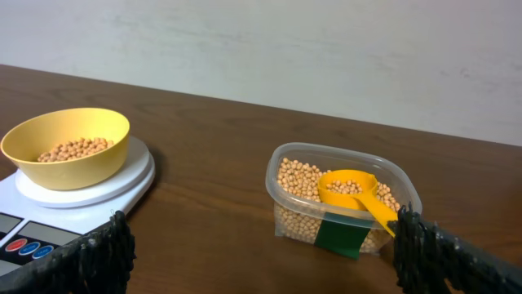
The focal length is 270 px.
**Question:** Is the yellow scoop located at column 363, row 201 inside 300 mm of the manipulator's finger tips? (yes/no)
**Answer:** yes

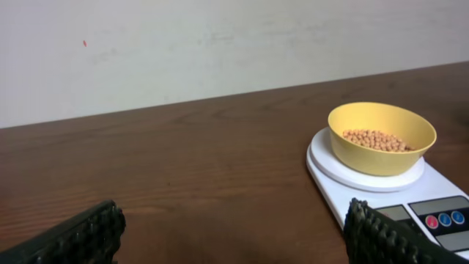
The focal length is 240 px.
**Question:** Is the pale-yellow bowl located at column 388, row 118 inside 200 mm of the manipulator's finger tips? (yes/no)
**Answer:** no

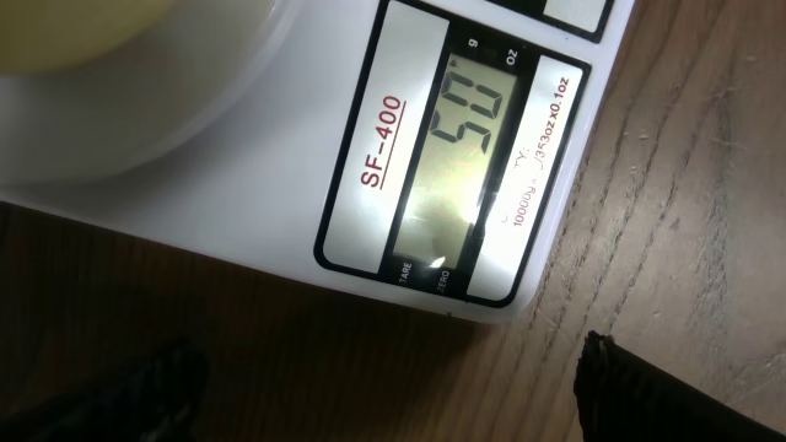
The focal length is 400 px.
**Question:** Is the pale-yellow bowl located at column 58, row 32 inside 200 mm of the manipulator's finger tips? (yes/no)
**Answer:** yes

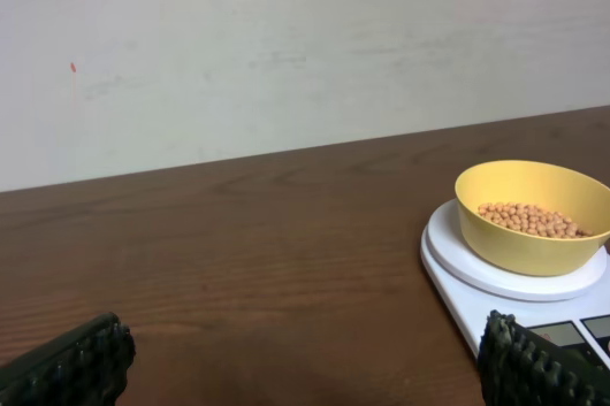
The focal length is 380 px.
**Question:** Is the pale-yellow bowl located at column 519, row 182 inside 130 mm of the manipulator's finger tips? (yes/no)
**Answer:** no

